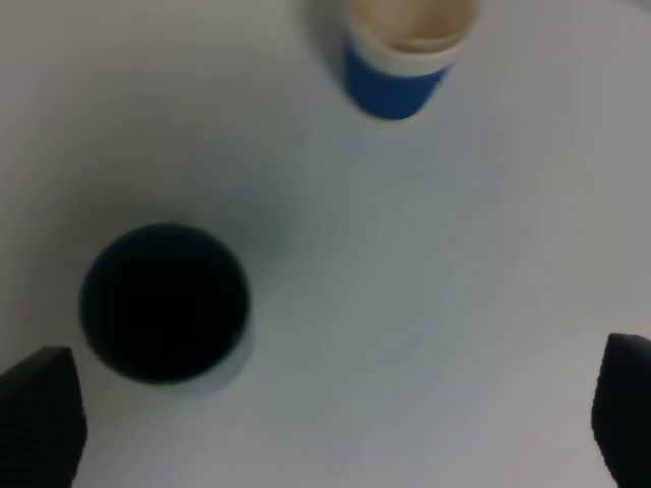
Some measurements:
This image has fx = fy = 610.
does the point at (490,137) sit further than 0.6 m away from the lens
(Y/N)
N.
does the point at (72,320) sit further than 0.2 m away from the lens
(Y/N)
Y.
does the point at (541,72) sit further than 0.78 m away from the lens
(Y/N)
N.
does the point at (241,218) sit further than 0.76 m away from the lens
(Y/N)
N.
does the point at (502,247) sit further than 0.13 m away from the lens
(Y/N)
Y.
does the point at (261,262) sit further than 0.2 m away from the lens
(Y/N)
Y.
